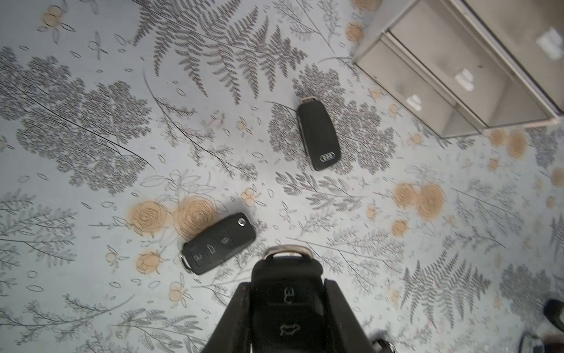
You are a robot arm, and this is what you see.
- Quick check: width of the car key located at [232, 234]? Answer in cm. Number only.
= 3.3
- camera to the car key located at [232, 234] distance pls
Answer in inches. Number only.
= 7.2
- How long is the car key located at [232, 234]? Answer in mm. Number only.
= 71
